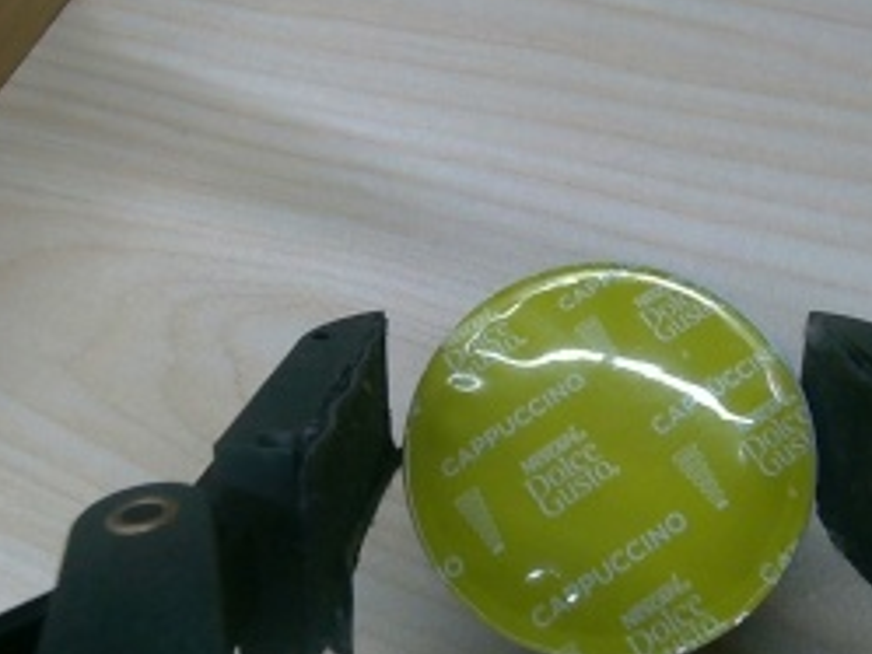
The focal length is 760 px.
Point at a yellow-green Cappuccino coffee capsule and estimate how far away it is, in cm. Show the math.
Pixel: (614, 463)
Edges: (407, 465), (814, 465)
Span in the image = 814 - 407 = 407 px
Actual span ≈ 4.4 cm
Depth = focal length × actual span / span in the image = 760 × 4.4 / 407 = 8.2 cm
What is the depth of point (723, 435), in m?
0.08
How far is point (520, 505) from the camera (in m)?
0.08
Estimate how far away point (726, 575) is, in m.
0.08
